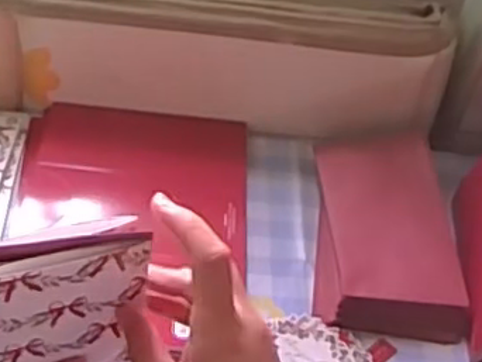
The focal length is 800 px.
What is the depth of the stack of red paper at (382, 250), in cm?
62.3
